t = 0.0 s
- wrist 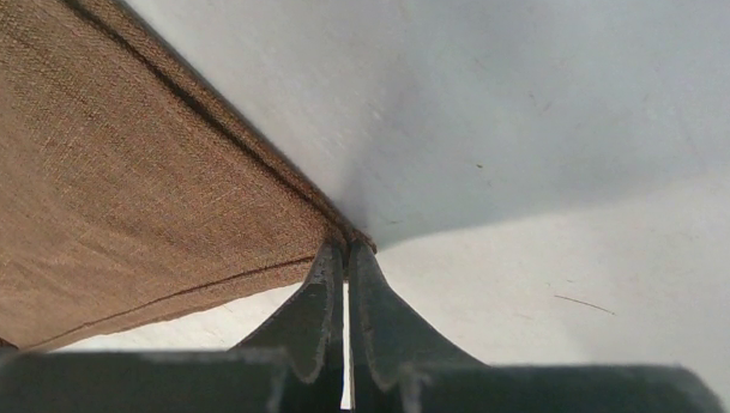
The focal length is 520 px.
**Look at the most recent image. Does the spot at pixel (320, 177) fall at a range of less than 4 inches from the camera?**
no

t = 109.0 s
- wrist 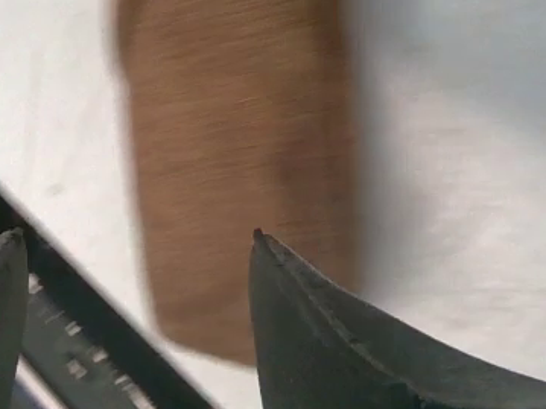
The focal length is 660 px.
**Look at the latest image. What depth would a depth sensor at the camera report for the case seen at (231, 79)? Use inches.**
8.1 inches

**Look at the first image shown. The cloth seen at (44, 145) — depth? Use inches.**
6.4 inches

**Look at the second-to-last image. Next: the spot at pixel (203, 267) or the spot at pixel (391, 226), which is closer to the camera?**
the spot at pixel (391, 226)

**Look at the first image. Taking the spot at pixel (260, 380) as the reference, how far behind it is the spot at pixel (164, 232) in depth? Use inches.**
5.9 inches

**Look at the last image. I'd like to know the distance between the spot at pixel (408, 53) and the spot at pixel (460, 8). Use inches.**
0.7 inches

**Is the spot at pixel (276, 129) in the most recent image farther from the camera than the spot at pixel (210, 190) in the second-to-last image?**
yes

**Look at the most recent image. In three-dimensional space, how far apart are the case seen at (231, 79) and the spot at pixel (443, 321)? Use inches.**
3.9 inches

